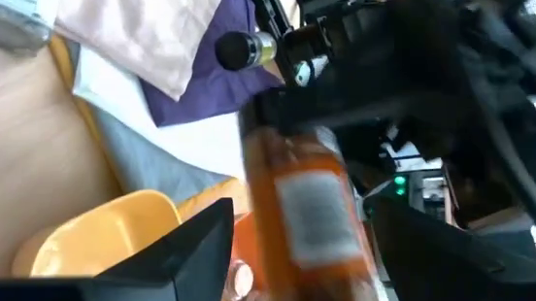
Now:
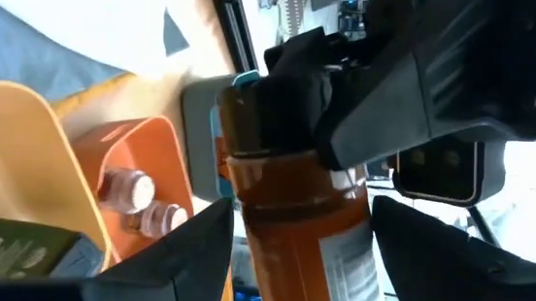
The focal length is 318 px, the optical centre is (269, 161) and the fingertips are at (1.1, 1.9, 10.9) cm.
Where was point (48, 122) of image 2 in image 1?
[173, 219]
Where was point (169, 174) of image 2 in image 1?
[260, 262]
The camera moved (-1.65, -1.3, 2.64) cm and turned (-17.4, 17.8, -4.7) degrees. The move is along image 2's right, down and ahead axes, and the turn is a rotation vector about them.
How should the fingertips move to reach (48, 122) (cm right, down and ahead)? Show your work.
Match in image 1: (173, 219)
Lens distortion: small
Without the rotation = (173, 219) rotated by (17.4, -17.8, 4.7) degrees = (49, 108)
Parallax in y = 108 - 122 = -14 px
Pixels from centre = 108 - 161 = -53 px
Depth = (focal length × move down - pixels from centre × move ahead) / parallax = (318 × (-1.3) - (-53) × 2.64) / (-14) = (-413.4 - (-139.92)) / (-14) = -273.48 / (-14) = 19.5 cm
Right of the camera = (x - centre x) × depth / focal length = (48 - 269) × 19.5 / 318 = -13.6 cm
Down from the camera = (y - centre y) × depth / focal length = (122 - 161) × 19.5 / 318 = -2.4 cm
Offset = (right, down, depth) - fingertips = (-13.6, -2.4, 19.5) - (1.1, 1.9, 10.9) = (-14.7, -4.3, 8.6) cm
Between the fingers? no
